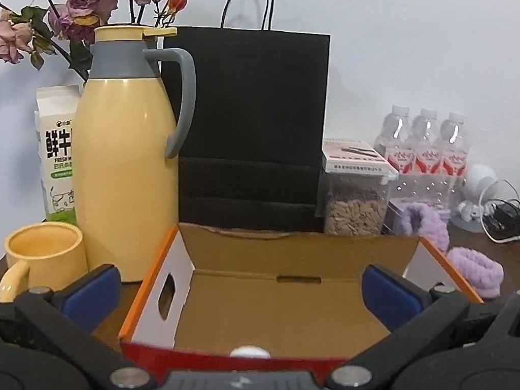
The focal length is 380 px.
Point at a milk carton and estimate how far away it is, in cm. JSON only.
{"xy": [57, 104], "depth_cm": 50.2}
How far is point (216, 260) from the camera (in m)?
0.477
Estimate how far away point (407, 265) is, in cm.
47.2
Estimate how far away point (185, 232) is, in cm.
46.7
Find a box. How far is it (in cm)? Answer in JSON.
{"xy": [355, 181], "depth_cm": 56.1}
